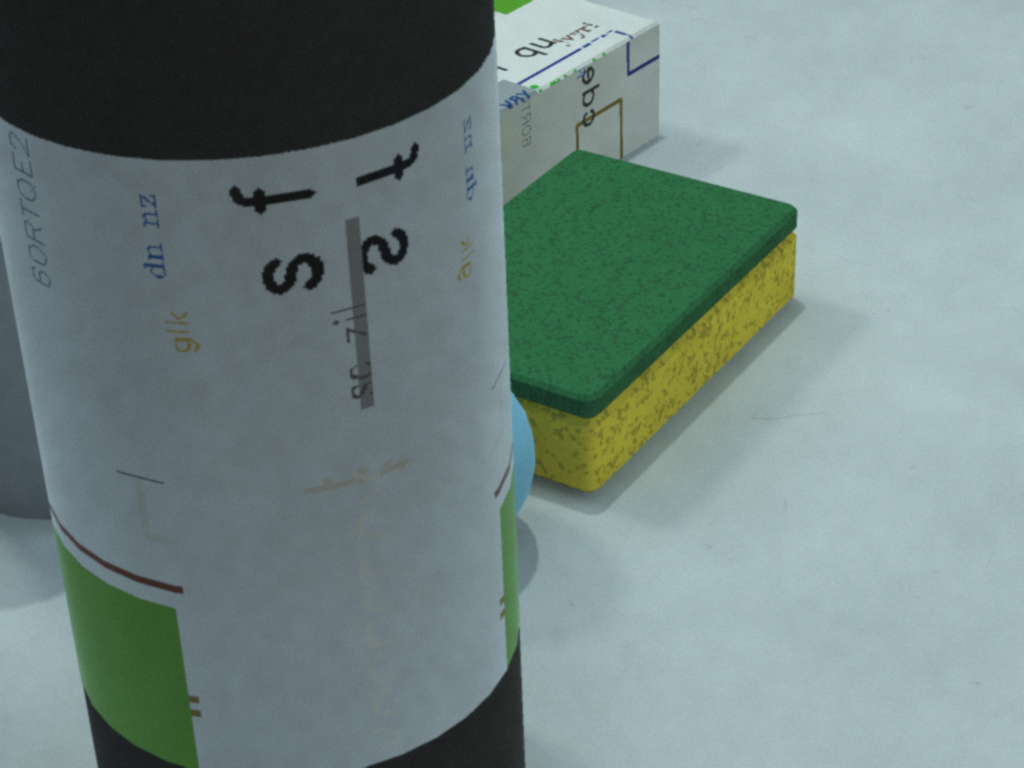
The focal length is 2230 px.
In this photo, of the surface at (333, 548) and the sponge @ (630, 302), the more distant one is the sponge @ (630, 302).
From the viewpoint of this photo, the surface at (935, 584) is 0.454 m away.
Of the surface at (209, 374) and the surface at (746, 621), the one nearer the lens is the surface at (209, 374).
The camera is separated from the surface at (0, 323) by 0.448 m.
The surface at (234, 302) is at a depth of 0.306 m.
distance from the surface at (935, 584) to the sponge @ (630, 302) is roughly 0.096 m
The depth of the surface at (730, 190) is 0.543 m.
